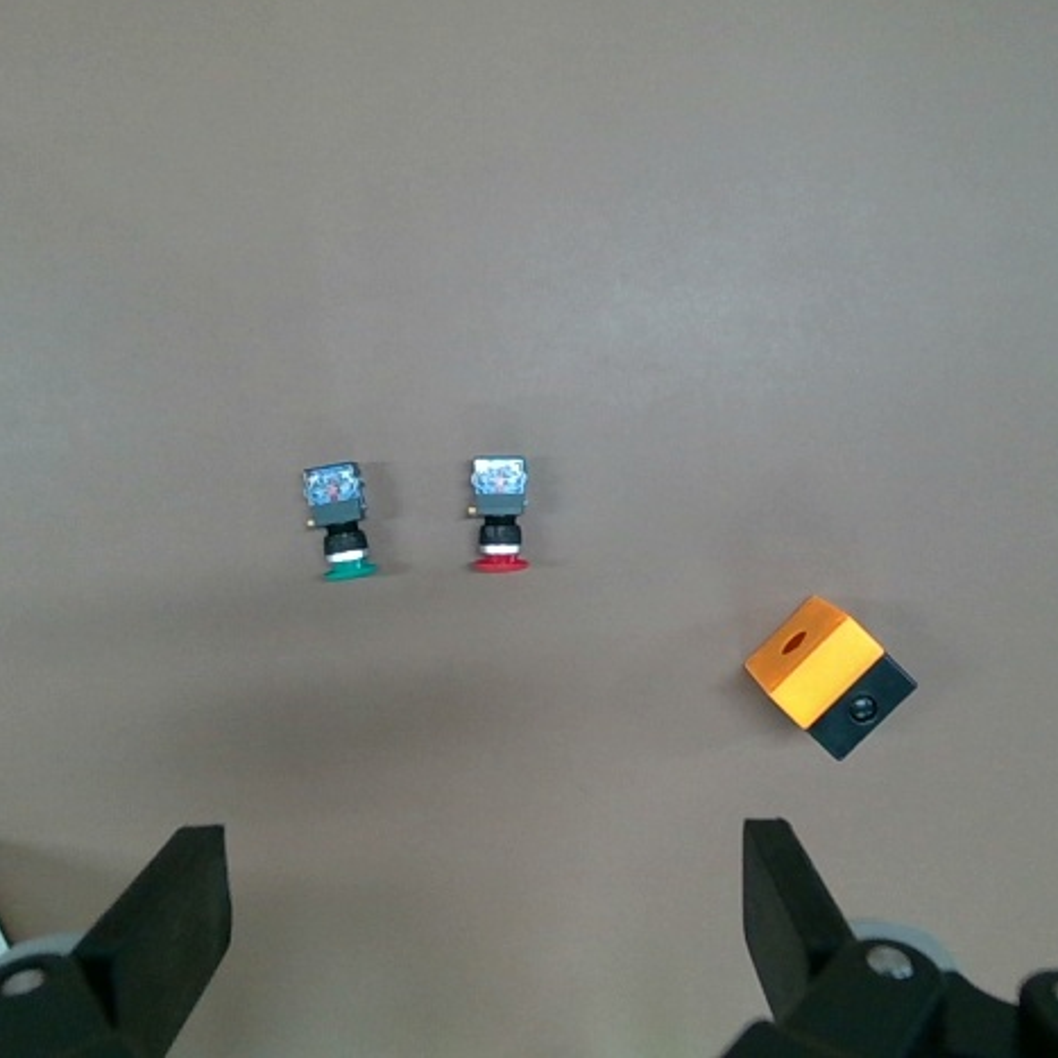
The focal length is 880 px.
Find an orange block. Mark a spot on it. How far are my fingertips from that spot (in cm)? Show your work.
Where the fingertips would meet: at (486, 837), depth ≈ 16.4 cm
Orange block: at (818, 651), depth ≈ 55.2 cm
Forward = object depth - fingertip depth = 55.2 - 16.4 = 38.8 cm
Right of the fingertips ≈ 18.4 cm
Down from the fingertips ≈ 2.4 cm
Total distance = √(forward² + right² + down²) = √(38.8² + 18.4² + 2.4²) = 43.0 cm
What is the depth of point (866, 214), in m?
0.59
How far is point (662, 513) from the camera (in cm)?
61.8
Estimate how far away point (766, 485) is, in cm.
61.5
